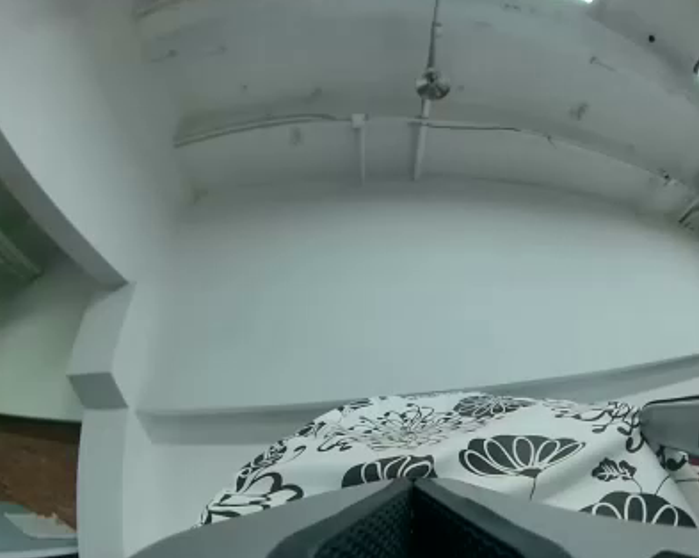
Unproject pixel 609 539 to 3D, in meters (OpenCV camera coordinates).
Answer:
(0.062, 0.061, 0.025)

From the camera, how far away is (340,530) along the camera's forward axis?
2.04 inches

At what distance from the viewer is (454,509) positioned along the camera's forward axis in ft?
0.188

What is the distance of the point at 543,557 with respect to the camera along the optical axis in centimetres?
2.8

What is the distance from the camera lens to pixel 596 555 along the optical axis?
0.073 ft

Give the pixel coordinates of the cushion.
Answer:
(461, 436)

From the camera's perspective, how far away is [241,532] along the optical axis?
0.053 m

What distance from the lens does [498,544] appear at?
38 millimetres

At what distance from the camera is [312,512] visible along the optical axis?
0.063m

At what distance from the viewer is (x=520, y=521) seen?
0.145 feet
